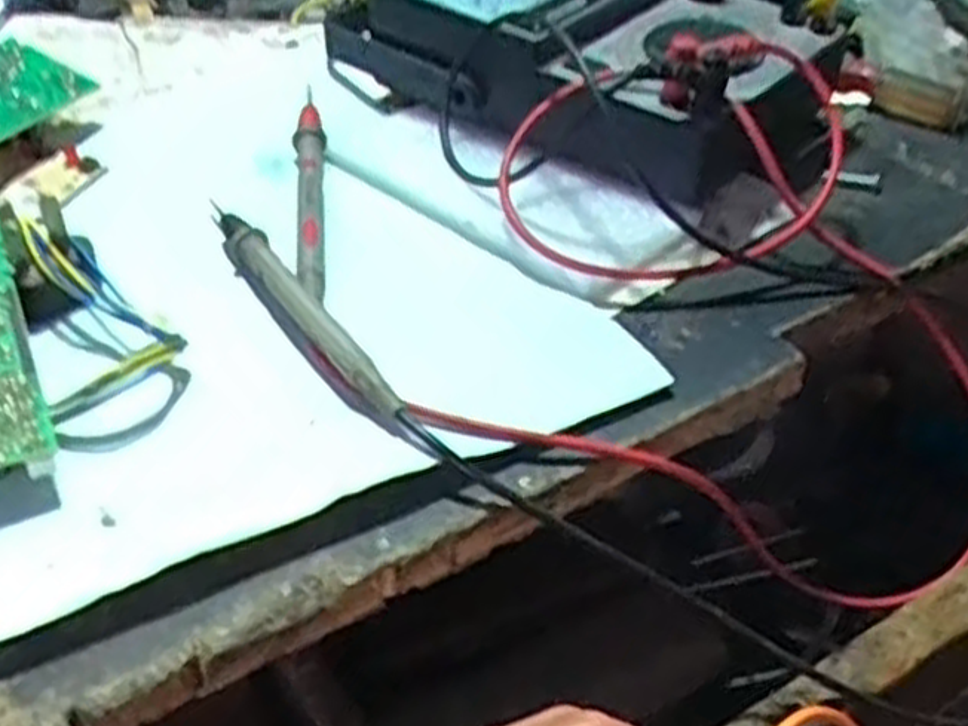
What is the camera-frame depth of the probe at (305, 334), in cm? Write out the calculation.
Opposite edges: (214, 207), (411, 436)
Physical size across the view: about 9.8 cm
Apparent size = sqrt((411 - 214)^2 + (436 - 207)^2) = 302 px
Focal length: about 1120 px
Distance = focal length * physical size / apparent size = 1120 * 9.8 / 302 = 36.3 cm
